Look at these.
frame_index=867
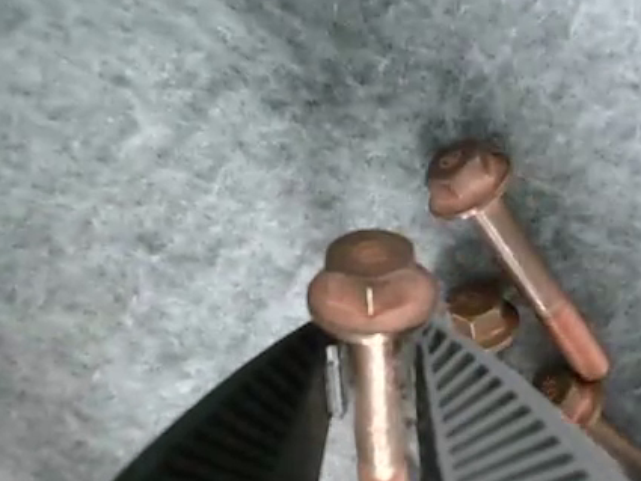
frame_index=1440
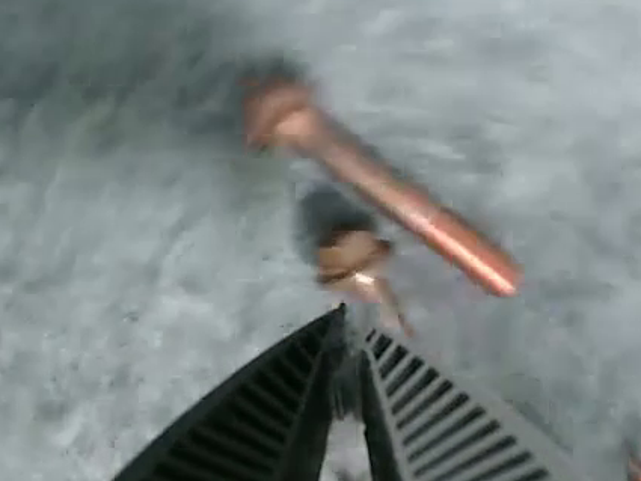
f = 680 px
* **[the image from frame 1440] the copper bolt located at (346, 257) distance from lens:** 0.16 m
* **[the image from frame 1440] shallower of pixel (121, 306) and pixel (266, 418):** pixel (266, 418)
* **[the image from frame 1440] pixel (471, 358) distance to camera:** 0.17 m
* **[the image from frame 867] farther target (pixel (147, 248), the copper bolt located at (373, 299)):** pixel (147, 248)
